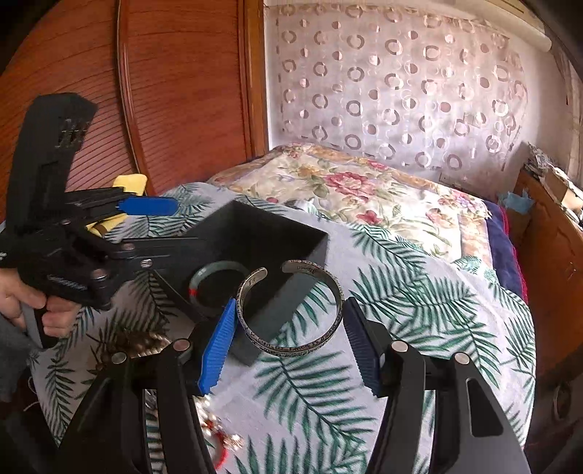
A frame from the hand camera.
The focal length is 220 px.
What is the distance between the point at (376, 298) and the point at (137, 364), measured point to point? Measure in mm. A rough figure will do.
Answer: Looks like 211 mm.
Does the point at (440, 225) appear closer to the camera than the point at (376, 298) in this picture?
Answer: nope
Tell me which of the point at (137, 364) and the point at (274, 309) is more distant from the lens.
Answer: The point at (274, 309) sits farther back.
